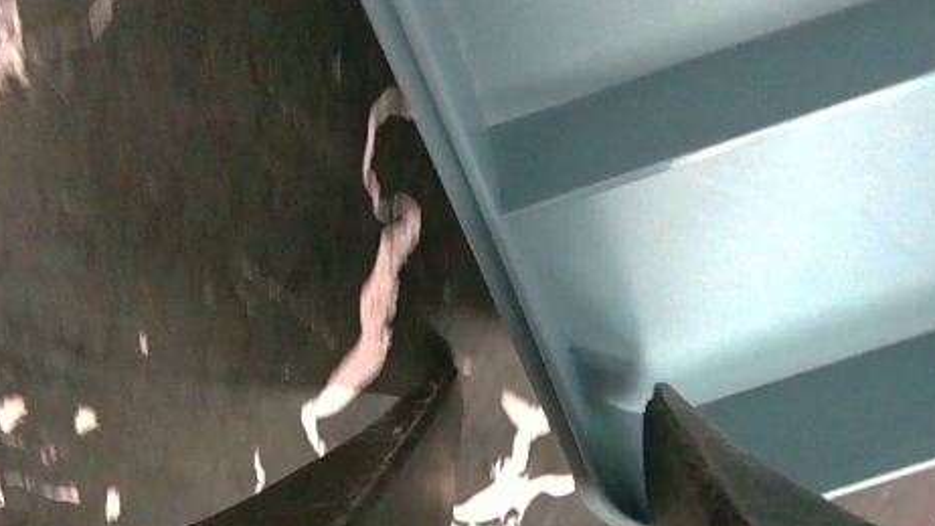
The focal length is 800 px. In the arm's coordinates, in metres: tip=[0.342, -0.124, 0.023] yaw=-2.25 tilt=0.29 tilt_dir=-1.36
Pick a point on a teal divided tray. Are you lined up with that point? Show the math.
Teal divided tray: pixel (816, 205)
Spot straight below the gripper: (548, 391)
Offset right in the image ≈ 0.049 m
Offset up in the image ≈ 0.032 m
Image right, in the arm's axes = (cos(yaw), sin(yaw)) = (cos(-2.25), sin(-2.25)) = (-0.628, -0.778)
Image up, in the arm's axes = (-sin(yaw), cos(yaw)) = (0.778, -0.628)
Move = offset right × image right + offset up × image up = 0.049 × (-0.628, -0.778) + 0.032 × (0.778, -0.628) = (-0.006, -0.058) m
New position = tip + move = (0.342, -0.124) + (-0.006, -0.058) = (0.336, -0.182) m
Length of the move = √((-0.006)² + (-0.058)²) = 0.058 m
Lined up (within 0.02 m)? 0.058 ≥ 0.02, so no
